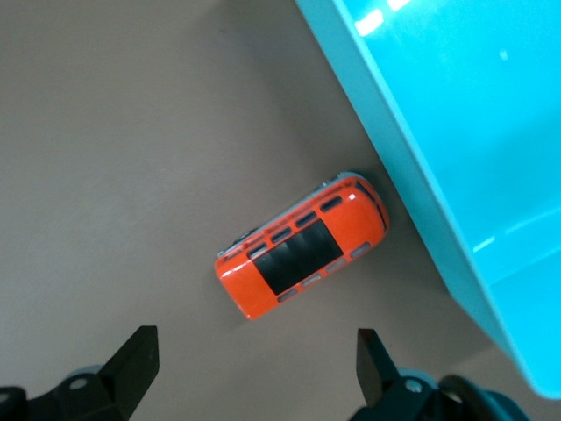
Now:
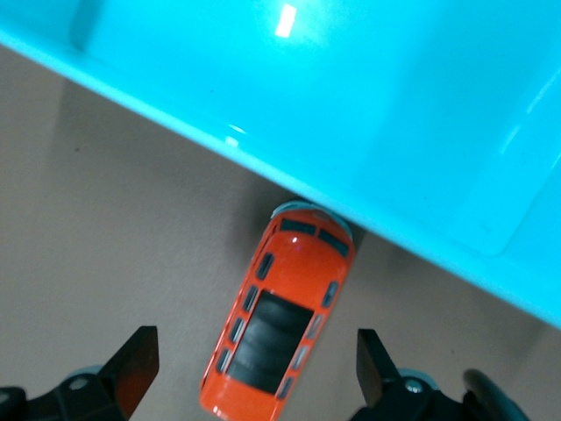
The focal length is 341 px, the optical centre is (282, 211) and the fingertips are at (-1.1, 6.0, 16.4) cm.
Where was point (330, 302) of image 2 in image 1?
[355, 255]
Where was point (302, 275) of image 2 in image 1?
[352, 224]
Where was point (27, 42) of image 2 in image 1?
out of view
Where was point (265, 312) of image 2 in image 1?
[311, 234]
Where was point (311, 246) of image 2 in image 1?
[369, 210]
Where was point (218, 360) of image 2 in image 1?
[252, 249]
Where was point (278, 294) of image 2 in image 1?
[328, 227]
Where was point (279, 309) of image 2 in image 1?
[322, 238]
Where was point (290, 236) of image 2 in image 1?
[359, 194]
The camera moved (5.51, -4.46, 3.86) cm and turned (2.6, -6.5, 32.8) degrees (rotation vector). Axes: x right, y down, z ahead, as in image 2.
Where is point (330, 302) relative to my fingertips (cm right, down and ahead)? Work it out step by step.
Match in image 1: (355, 255)
Lens distortion: small
Without the rotation = (355, 255) rotated by (-2.6, 6.5, -32.8) degrees = (412, 212)
Shift in y = 212 - 302 = -90 px
Pixels from centre = 212 - 211 = 1 px
Depth = (focal length * move down - pixels from centre * move ahead) / shift = (341 * (-4.46) - 1 * 3.86) / (-90) = (-1520.86 - 3.86) / (-90) = -1524.72 / (-90) = 16.9 cm
Right of the camera = (x - centre x) * depth / focal length = (330 - 282) * 16.9 / 341 = 2.4 cm
Down from the camera = (y - centre y) * depth / focal length = (302 - 211) * 16.9 / 341 = 4.5 cm
From the fingertips = (right, down, depth) - fingertips = (2.4, 4.5, 16.9) - (-1.1, 6.0, 16.4) = (3.5, -1.5, 0.5) cm
Between the fingers? maybe
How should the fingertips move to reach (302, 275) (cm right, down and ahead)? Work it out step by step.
Match in image 1: (352, 224)
Lens distortion: small
Without the rotation = (352, 224) rotated by (-2.6, 6.5, -32.8) degrees = (391, 187)
Shift in x = 391 - 302 = 89 px
Pixels from centre = 391 - 282 = 109 px
Depth = (focal length * move right - pixels from centre * move ahead) / shift = (341 * 5.51 - 109 * 3.86) / 89 = (1878.91 - 420.74) / 89 = 1458.17 / 89 = 16.4 cm
Right of the camera = (x - centre x) * depth / focal length = (302 - 282) * 16.4 / 341 = 1.0 cm
Down from the camera = (y - centre y) * depth / focal length = (275 - 211) * 16.4 / 341 = 3.1 cm
From the fingertips = (right, down, depth) - fingertips = (1.0, 3.1, 16.4) - (-1.1, 6.0, 16.4) = (2.1, -2.9, 0.0) cm
Between the fingers? no
